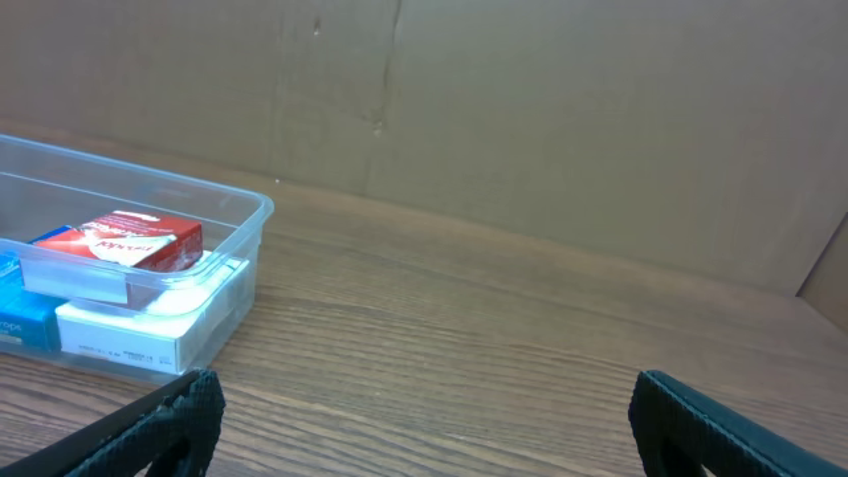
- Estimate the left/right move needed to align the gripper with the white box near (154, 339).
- 7 inches to the left
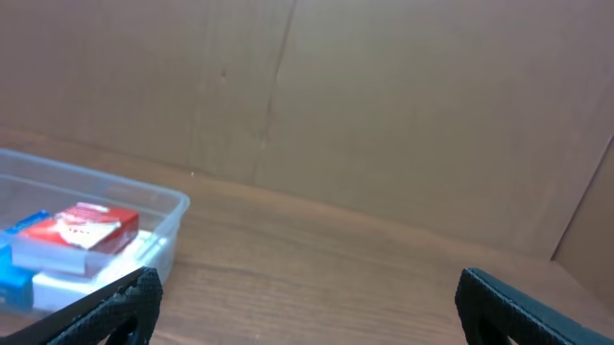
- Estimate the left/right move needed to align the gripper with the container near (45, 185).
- 13 inches to the left
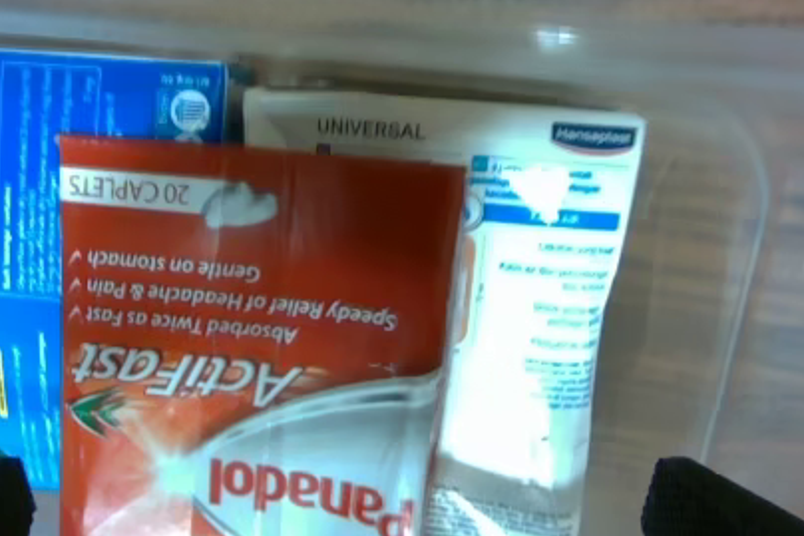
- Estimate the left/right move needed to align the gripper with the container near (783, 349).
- 5 inches to the right
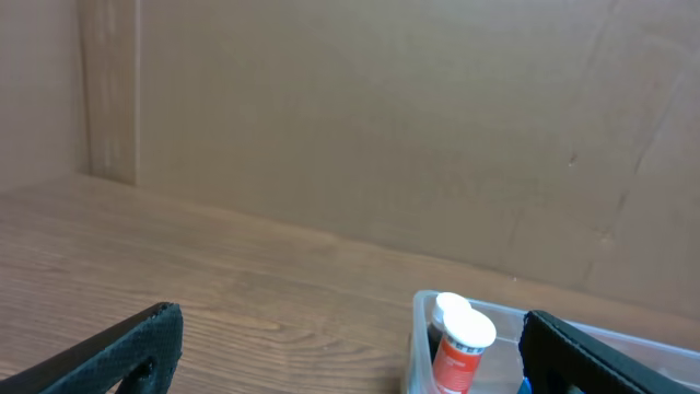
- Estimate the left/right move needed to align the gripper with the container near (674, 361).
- 12 inches to the right
